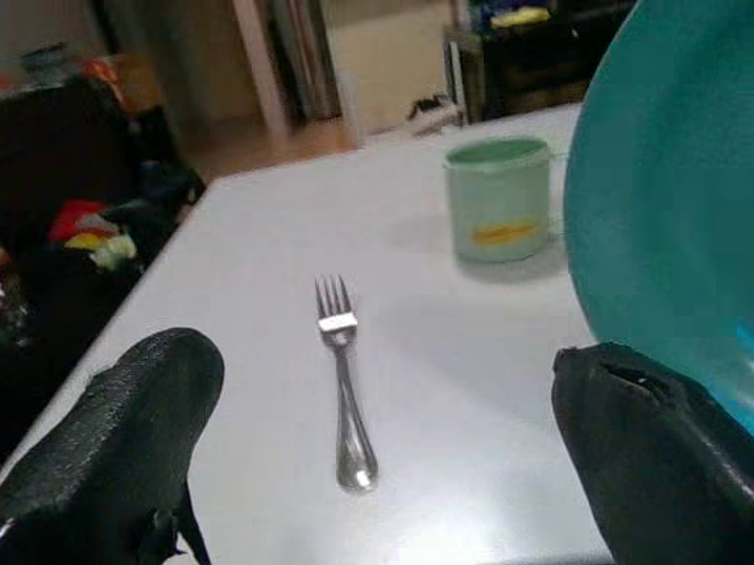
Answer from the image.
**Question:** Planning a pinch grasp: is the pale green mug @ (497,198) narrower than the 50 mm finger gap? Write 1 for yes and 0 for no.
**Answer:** 0

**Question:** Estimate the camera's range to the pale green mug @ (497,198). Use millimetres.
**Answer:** About 393 mm

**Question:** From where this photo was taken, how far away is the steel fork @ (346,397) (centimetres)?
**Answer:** About 32.5 cm

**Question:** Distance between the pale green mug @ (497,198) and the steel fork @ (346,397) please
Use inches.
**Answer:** About 7.4 in

